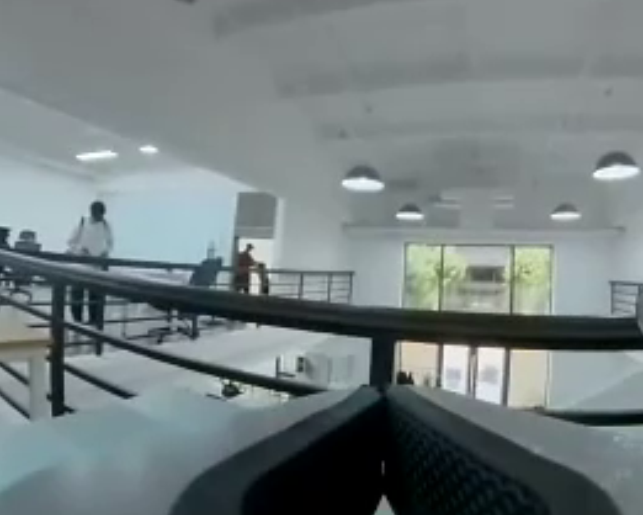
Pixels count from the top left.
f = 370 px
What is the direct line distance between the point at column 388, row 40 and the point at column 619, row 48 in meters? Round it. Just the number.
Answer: 2.2
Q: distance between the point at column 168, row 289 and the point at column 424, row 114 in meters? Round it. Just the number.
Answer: 3.8
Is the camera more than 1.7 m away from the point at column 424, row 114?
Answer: yes
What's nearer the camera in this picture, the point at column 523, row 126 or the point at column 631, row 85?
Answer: point at column 631, row 85
